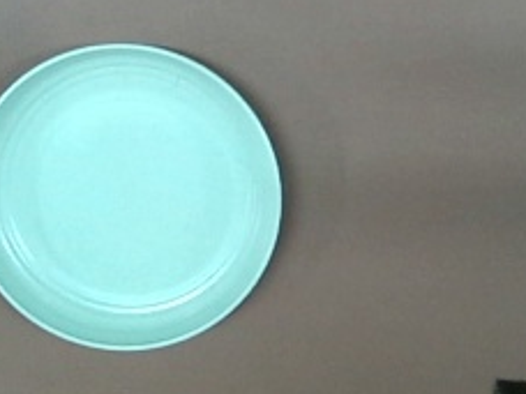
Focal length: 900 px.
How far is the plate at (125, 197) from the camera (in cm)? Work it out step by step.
Physical size ≈ 19.9 cm
Edge pixels: (123, 44), (123, 351)
Size in pixels = 351 - 44 = 307 px
Depth = focal length × physical size / size in pixels = 900 × 19.9 / 307 = 58.3 cm
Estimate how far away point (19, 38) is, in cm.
56.8
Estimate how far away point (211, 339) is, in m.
0.600
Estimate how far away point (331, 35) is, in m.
0.574
